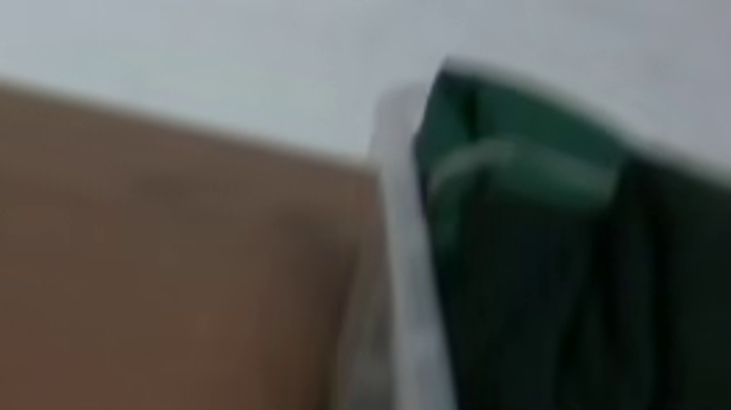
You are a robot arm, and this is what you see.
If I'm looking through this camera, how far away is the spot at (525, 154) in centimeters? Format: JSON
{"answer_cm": 33.1}
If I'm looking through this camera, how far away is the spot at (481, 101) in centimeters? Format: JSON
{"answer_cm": 35.7}
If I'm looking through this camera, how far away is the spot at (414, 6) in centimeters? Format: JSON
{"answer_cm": 60.1}
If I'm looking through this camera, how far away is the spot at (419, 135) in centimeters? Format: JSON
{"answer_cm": 34.7}
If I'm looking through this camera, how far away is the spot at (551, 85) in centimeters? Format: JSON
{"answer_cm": 63.6}
